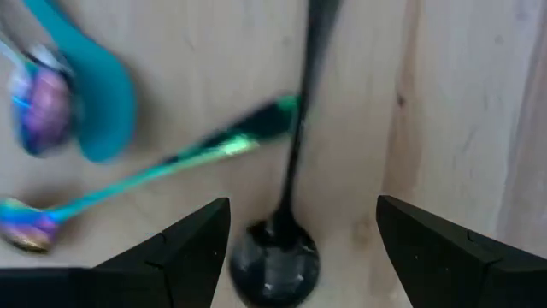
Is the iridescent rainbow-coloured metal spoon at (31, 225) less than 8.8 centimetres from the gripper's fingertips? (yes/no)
No.
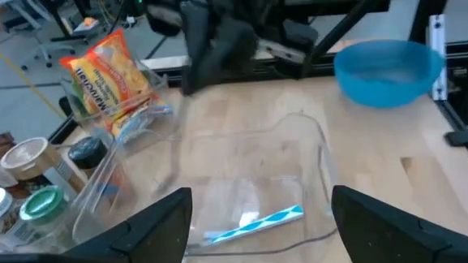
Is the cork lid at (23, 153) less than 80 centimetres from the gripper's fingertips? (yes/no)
Yes.
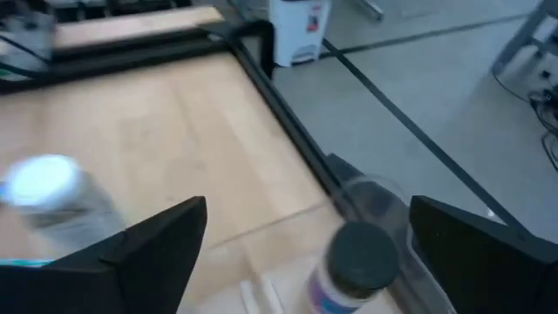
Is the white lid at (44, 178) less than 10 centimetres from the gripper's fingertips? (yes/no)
No.
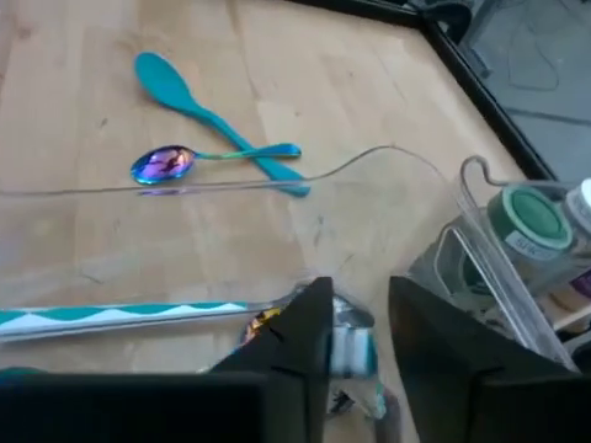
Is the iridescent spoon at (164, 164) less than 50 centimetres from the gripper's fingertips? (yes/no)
Yes.
